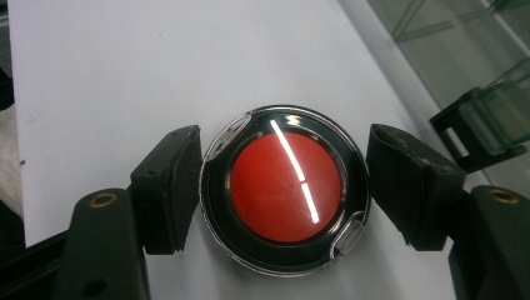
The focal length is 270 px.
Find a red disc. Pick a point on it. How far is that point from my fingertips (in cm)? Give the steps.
Where the fingertips would meet: pixel (286, 165), depth ≈ 11.2 cm
Red disc: pixel (284, 176), depth ≈ 8.8 cm
Ahead = object depth - fingertip depth = 8.8 - 11.2 = -2.4 cm
Right of the fingertips ≈ -0.2 cm
Down from the fingertips ≈ 0.2 cm
Straight-line distance = √(ahead² + right² + down²) = √((-2.4)² + (-0.2)² + 0.2²) = 2.4 cm
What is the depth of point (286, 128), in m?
0.093
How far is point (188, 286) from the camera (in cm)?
9.5
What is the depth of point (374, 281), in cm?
9.7
